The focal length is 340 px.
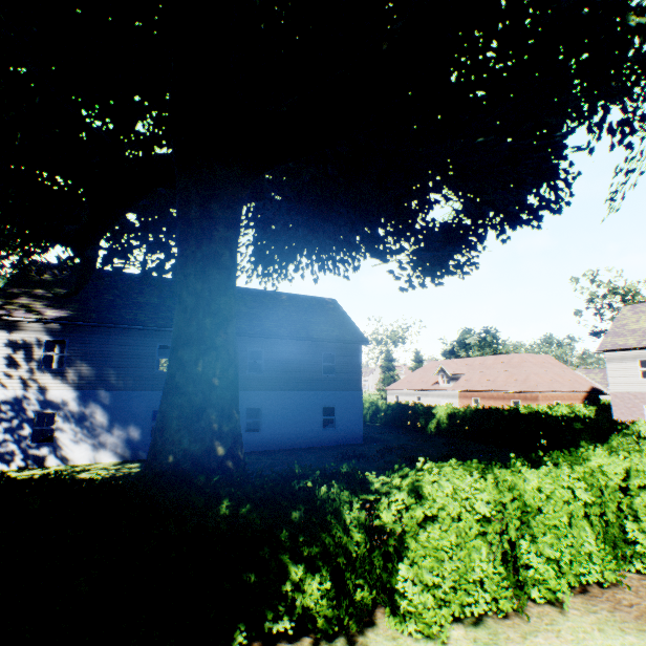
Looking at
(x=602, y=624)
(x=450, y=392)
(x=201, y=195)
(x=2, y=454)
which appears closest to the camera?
(x=602, y=624)

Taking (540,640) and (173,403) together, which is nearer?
(540,640)

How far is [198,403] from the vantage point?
7.84 meters

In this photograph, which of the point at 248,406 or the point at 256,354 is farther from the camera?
the point at 256,354

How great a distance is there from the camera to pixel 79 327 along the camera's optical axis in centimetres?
1705

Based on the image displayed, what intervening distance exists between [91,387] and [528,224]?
68.2 ft

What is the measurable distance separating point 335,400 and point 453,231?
13667 millimetres

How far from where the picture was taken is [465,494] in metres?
5.72

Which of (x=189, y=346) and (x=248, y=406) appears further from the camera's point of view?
(x=248, y=406)

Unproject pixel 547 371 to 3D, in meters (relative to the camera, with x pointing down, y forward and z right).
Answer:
(5.47, 37.60, 25.18)

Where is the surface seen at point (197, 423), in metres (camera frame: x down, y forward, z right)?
(2.33, 7.74, -2.91)

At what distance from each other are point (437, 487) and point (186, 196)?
27.7ft

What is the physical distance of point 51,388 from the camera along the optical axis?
1617 cm

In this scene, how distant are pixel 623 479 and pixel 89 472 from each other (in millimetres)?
18652

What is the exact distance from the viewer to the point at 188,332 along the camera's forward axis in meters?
8.27

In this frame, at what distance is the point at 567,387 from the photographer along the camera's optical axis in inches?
1387

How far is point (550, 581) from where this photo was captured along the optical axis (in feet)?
19.0

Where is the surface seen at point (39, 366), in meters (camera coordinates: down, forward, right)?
(2.10, 16.09, -13.68)

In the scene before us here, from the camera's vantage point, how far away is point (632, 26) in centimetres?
992

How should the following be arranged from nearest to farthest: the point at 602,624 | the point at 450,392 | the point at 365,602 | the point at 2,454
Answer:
the point at 365,602 → the point at 602,624 → the point at 2,454 → the point at 450,392

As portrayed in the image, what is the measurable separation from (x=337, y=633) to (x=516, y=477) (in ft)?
13.0

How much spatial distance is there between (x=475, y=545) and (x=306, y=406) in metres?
16.5

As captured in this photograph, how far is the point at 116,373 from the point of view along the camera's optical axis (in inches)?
685
